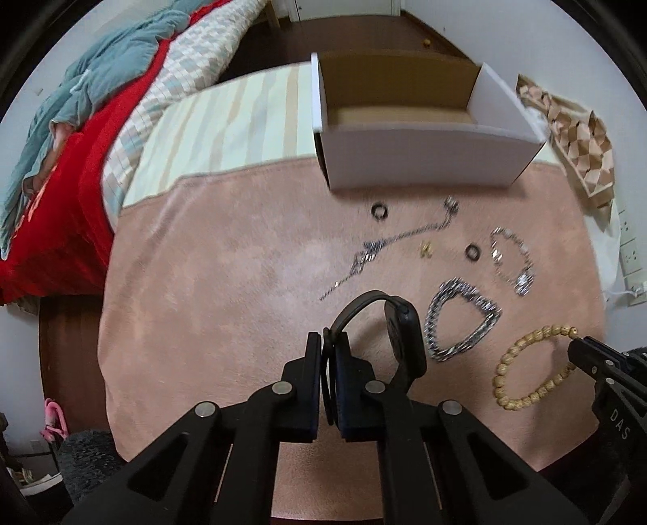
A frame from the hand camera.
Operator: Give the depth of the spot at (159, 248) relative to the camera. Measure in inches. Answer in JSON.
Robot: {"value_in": 8.2}
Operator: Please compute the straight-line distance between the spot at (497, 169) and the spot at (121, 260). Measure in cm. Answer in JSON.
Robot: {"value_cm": 39.2}
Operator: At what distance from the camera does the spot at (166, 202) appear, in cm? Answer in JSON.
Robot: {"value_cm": 22.3}
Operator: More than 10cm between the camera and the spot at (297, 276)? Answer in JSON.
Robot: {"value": true}
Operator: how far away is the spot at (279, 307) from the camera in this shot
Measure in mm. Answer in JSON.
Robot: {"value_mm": 182}
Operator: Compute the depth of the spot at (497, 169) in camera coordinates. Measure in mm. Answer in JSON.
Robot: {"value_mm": 162}
